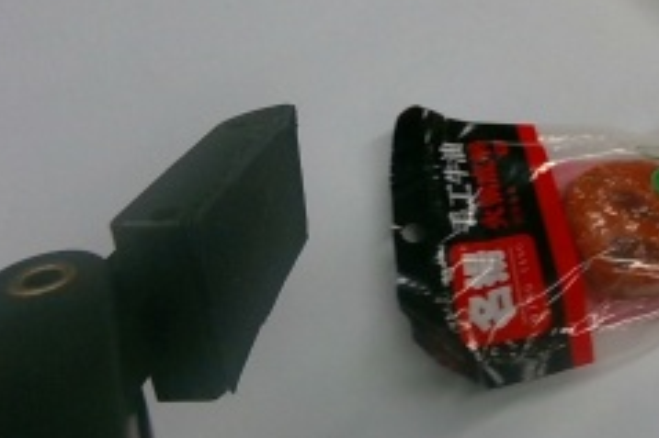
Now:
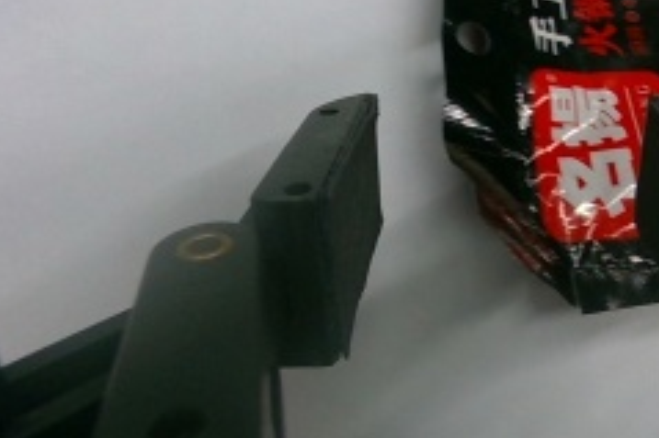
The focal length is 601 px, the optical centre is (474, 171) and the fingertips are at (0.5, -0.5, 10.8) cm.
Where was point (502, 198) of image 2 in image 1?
[434, 330]
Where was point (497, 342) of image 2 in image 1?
[434, 430]
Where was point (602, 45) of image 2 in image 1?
[495, 221]
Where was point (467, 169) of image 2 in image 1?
[411, 316]
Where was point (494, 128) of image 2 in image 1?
[427, 286]
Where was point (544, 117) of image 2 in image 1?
[460, 273]
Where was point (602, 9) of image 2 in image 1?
[495, 198]
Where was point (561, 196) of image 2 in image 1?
[470, 321]
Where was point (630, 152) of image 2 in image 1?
[510, 287]
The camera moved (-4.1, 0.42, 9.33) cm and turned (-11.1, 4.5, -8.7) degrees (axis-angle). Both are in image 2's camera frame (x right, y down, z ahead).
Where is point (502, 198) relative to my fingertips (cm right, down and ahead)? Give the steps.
Match in image 1: (434, 330)
Lens distortion: small
With the camera's turn undone = (434, 330) rotated by (11.1, -4.5, 8.7) degrees = (374, 200)
Parallax in x = 374 - 502 = -128 px
Pixels from centre = 374 - 474 = -100 px
Depth = (focal length × move right - pixels from centre × move ahead) / parallax = (601 × (-4.1) - (-100) × 9.33) / (-128) = (-2464.1 - (-933)) / (-128) = -1531.1 / (-128) = 12.0 cm
Right of the camera = (x - centre x) × depth / focal length = (502 - 474) × 12.0 / 601 = 0.6 cm
Down from the camera = (y - centre y) × depth / focal length = (198 - 171) × 12.0 / 601 = 0.5 cm
Offset = (right, down, depth) - fingertips = (0.6, 0.5, 12.0) - (0.5, -0.5, 10.8) = (0.1, 1.0, 1.2) cm
Is that point where the fingertips would close? maybe
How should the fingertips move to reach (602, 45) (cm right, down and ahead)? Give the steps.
Match in image 1: (495, 221)
Lens distortion: small
With the camera's turn undone = (495, 221) rotated by (11.1, -4.5, 8.7) degrees = (449, 104)
Parallax in x = 449 - 602 = -153 px
Pixels from centre = 449 - 474 = -25 px
Depth = (focal length × move right - pixels from centre × move ahead) / parallax = (601 × (-4.1) - (-25) × 9.33) / (-153) = (-2464.1 - (-233.25)) / (-153) = -2230.85 / (-153) = 14.6 cm
Right of the camera = (x - centre x) × depth / focal length = (602 - 474) × 14.6 / 601 = 3.1 cm
Down from the camera = (y - centre y) × depth / focal length = (45 - 171) × 14.6 / 601 = -3.1 cm
Offset = (right, down, depth) - fingertips = (3.1, -3.1, 14.6) - (0.5, -0.5, 10.8) = (2.6, -2.6, 3.8) cm
Is that point where the fingertips would close? no
